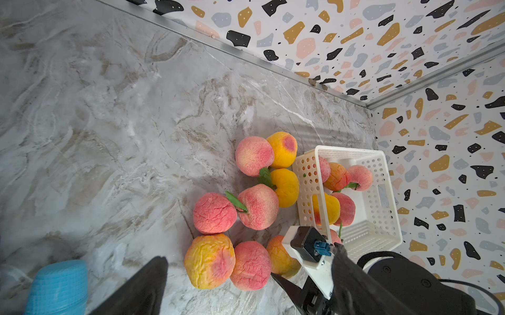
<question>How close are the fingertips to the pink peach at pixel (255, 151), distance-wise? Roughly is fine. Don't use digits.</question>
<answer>Twenty-two centimetres.</answer>
